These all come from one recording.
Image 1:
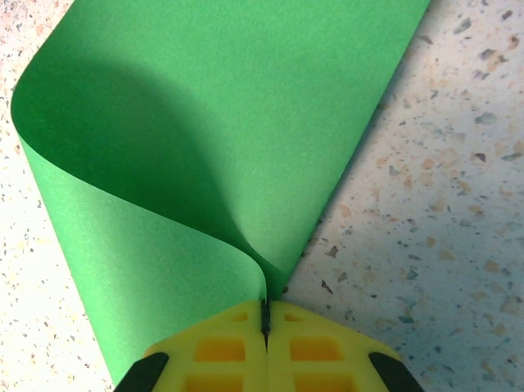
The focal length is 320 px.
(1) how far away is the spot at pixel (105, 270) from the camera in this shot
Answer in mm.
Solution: 90
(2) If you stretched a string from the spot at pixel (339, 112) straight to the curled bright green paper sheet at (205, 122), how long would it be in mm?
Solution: 38
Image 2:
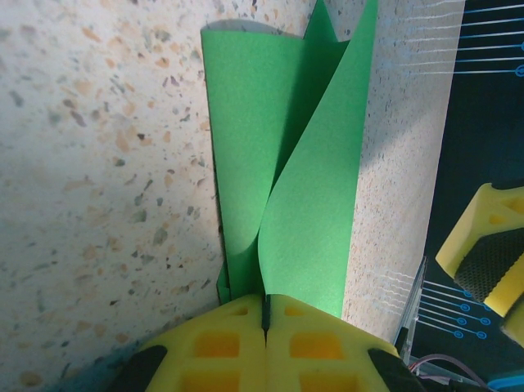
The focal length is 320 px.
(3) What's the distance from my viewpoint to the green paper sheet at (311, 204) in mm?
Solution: 108
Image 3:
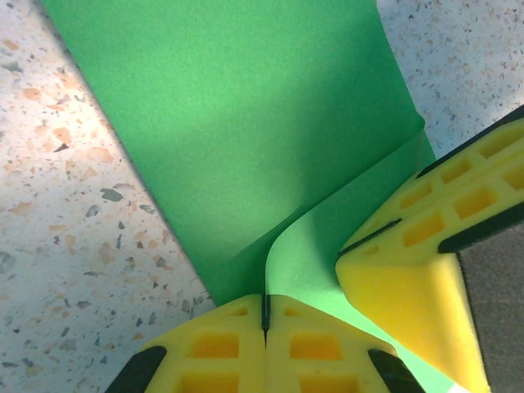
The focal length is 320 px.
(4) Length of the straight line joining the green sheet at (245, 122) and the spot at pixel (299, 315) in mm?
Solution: 55
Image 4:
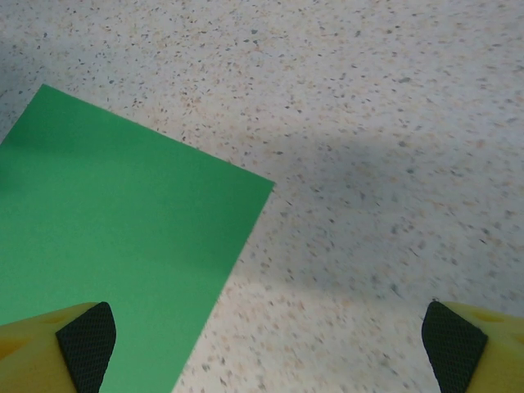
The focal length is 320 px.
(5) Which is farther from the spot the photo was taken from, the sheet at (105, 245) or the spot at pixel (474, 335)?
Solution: sheet at (105, 245)
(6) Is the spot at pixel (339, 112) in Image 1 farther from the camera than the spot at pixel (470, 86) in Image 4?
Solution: No.
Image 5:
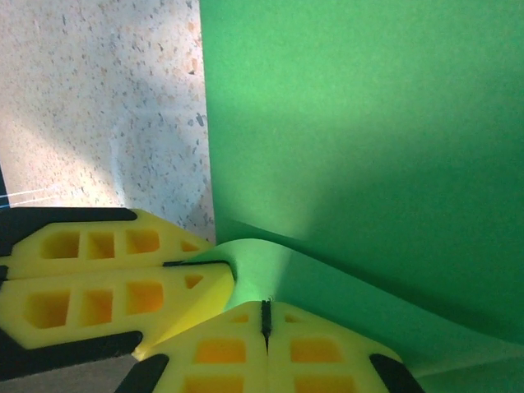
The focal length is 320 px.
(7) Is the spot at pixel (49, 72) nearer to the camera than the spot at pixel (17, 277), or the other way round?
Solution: spot at pixel (17, 277)
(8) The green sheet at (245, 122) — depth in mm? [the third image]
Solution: 94
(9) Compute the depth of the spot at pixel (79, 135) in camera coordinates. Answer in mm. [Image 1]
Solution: 104
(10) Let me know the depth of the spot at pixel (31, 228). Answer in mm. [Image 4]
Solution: 210
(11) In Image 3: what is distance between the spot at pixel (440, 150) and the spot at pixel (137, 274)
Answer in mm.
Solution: 118
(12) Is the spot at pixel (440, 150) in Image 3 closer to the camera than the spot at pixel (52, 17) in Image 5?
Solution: Yes.
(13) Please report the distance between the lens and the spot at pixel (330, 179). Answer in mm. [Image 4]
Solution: 192
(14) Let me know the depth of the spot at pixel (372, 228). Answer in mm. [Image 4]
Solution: 181
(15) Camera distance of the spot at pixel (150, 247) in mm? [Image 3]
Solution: 85
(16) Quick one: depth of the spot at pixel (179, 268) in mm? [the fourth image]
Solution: 190
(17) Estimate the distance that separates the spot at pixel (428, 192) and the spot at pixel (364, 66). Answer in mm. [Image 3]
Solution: 50
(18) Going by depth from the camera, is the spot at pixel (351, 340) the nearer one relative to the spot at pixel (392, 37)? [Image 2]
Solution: Yes.
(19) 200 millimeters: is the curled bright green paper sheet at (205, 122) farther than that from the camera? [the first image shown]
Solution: No.
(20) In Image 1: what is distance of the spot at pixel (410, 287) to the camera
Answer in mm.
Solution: 79
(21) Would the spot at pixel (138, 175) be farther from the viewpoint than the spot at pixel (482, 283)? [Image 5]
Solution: Yes.
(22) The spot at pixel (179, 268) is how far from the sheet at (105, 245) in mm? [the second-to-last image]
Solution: 51
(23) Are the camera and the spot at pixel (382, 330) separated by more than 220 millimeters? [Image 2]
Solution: Yes.
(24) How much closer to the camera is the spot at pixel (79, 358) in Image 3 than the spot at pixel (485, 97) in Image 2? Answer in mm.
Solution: 460
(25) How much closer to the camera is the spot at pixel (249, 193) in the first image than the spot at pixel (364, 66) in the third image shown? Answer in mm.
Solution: 21
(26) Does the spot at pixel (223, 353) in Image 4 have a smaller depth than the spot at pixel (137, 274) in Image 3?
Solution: No.
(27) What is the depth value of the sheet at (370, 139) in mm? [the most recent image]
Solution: 70
